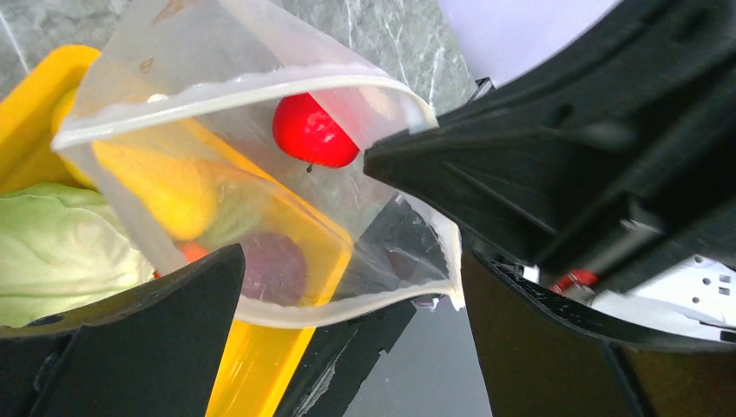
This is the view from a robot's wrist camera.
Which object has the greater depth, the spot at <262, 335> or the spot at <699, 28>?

The spot at <262, 335>

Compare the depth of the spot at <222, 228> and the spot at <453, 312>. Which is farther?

The spot at <453, 312>

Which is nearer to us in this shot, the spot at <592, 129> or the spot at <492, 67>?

The spot at <592, 129>

